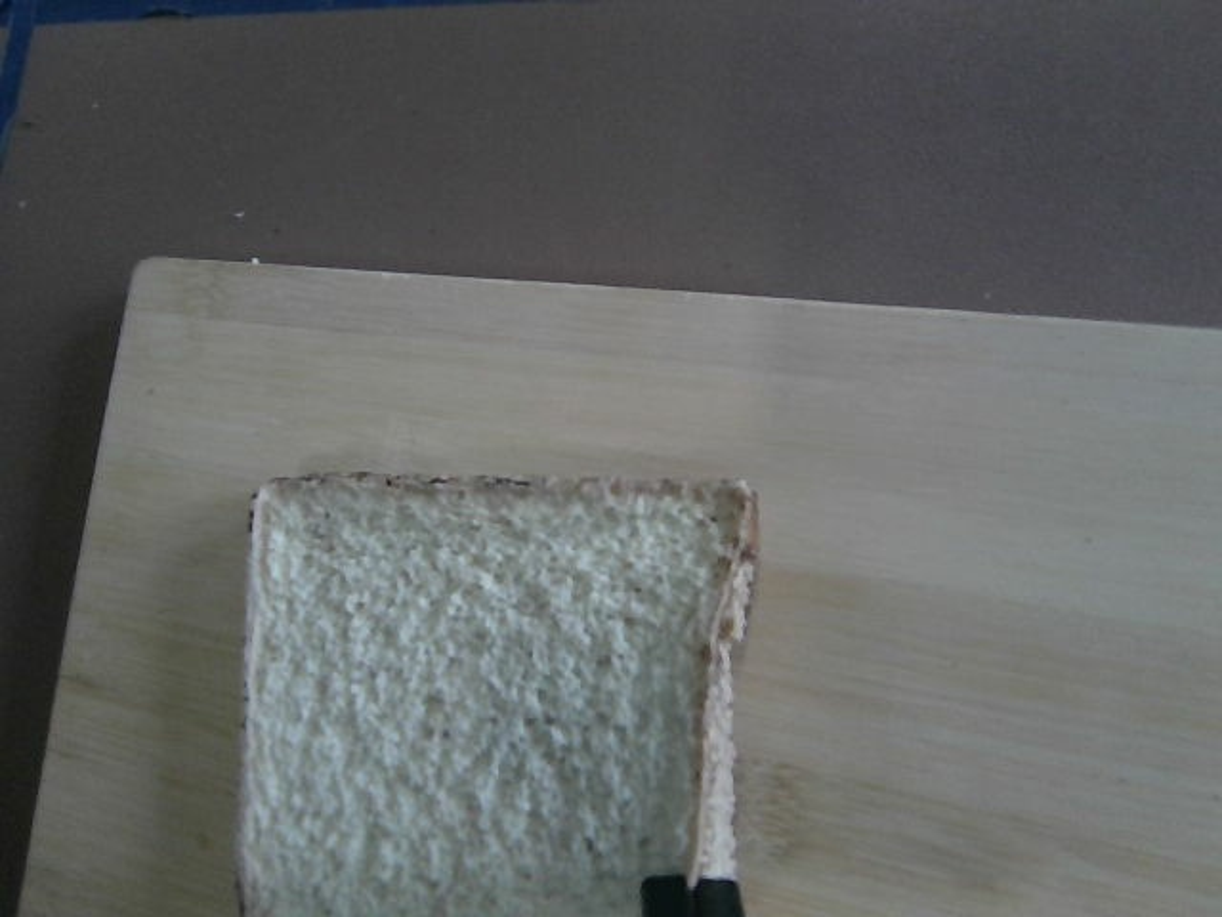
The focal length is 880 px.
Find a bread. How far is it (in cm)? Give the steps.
Pixel: (489, 688)
Edges: (247, 694), (730, 704)
Size in pixels = sqrt((730 - 247)^2 + (704 - 694)^2) = 483 px
True size: about 8.6 cm
Depth = focal length * true size / size in pixels = 880 * 8.6 / 483 = 15.7 cm
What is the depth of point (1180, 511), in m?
0.157
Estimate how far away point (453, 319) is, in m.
0.204
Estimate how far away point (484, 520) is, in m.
0.160
